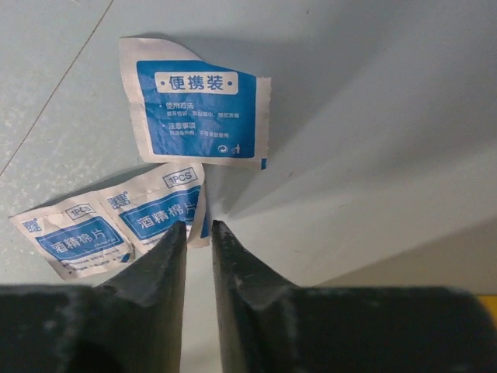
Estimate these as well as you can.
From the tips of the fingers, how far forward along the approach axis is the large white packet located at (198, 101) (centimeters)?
For the fingertips to be even with the large white packet located at (198, 101), the arm must advance 1.2 cm.
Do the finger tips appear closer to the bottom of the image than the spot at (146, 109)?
Yes.
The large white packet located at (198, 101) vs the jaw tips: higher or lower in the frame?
The large white packet located at (198, 101) is higher in the frame.
